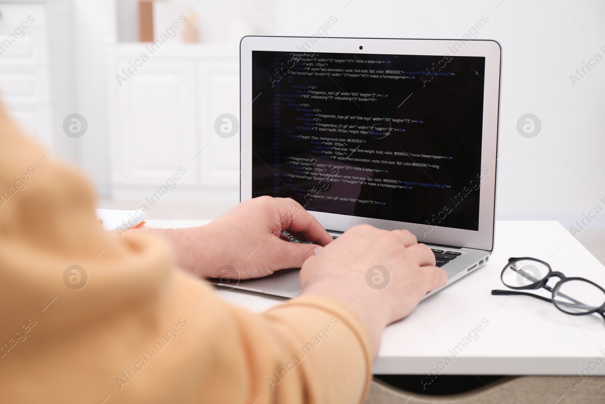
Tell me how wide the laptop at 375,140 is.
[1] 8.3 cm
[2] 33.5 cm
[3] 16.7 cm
[2]
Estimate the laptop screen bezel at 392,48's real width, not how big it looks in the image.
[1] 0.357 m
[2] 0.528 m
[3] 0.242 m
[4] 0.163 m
[1]
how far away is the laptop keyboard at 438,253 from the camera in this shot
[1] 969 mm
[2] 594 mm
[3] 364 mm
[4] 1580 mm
[1]
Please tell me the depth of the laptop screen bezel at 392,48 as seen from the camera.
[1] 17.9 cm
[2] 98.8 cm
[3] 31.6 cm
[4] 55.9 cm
[2]
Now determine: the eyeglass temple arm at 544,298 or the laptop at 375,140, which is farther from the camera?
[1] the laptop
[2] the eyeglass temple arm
[1]
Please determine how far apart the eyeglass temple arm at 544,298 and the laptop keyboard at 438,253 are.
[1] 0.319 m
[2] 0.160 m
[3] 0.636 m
[2]
